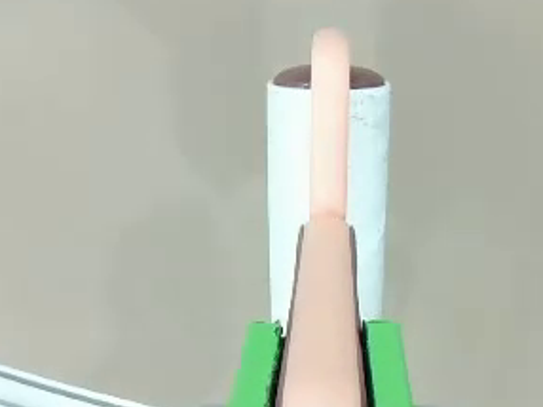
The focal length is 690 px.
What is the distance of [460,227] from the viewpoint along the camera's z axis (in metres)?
0.380

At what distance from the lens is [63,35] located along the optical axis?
38.7cm

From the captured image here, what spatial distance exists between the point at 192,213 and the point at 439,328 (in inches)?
6.24

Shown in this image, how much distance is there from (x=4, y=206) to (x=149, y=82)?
121mm

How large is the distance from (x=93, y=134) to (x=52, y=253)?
7.9 cm

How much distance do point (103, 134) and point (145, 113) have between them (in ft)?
0.094

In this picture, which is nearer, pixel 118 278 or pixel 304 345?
pixel 304 345

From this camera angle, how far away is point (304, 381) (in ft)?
0.415

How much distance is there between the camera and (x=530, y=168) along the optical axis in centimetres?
37.0

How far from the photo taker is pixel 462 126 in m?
0.371

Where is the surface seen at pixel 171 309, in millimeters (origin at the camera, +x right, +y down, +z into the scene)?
(-60, 63, 406)

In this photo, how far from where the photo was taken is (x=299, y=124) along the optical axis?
0.220m

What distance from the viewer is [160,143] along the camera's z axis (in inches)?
15.39

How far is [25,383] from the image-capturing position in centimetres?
59.1

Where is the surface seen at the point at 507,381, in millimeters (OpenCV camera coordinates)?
(142, 109, 392)

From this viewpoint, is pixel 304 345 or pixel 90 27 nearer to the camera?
pixel 304 345

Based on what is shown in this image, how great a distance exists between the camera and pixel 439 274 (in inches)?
15.18

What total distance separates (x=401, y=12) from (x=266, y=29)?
0.247 ft

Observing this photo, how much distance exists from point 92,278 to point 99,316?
0.080ft

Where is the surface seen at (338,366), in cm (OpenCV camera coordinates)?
(1.3, 3.1, 13.0)
